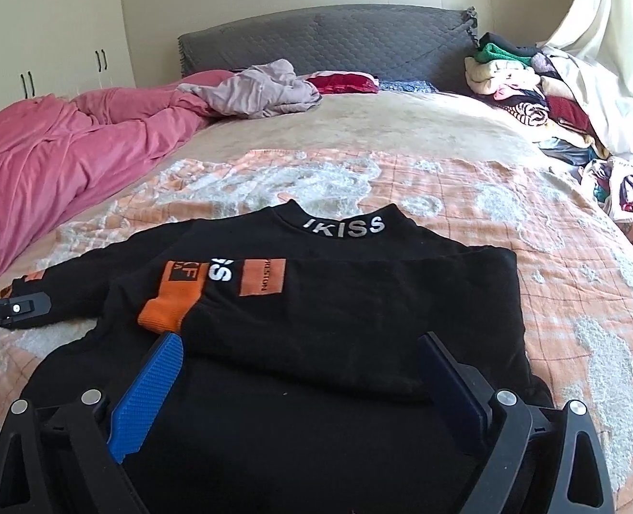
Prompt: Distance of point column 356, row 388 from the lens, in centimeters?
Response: 18.5 cm

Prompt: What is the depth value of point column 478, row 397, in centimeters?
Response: 6.8 cm

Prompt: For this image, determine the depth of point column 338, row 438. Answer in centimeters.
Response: 15.6 cm

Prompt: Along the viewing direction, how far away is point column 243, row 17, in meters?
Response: 1.658 m

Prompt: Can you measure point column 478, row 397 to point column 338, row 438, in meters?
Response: 0.117 m

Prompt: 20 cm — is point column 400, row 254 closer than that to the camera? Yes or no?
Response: no

